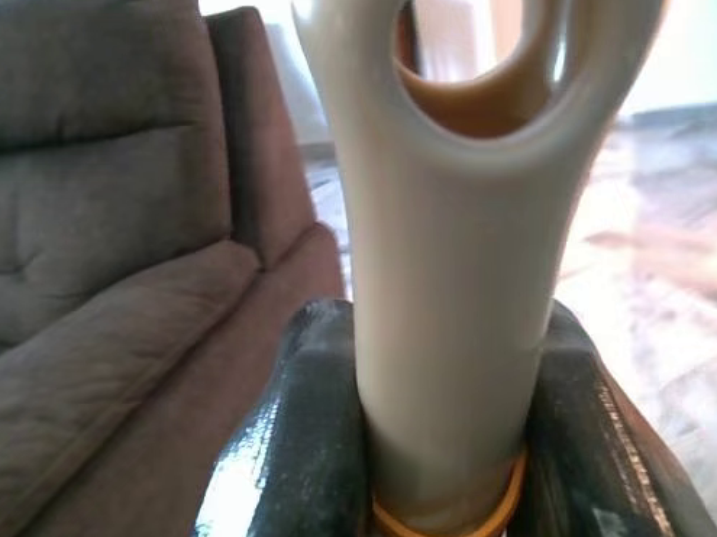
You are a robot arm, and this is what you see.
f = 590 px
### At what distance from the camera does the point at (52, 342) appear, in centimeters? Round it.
77 cm or so.

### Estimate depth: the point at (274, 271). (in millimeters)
It's roughly 960 mm from the lens.

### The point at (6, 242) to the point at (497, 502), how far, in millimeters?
Estimated: 1054 mm.

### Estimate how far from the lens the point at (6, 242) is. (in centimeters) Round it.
Maybe 95 cm.

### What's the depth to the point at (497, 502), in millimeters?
Around 70 mm.

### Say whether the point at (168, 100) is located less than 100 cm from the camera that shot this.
yep

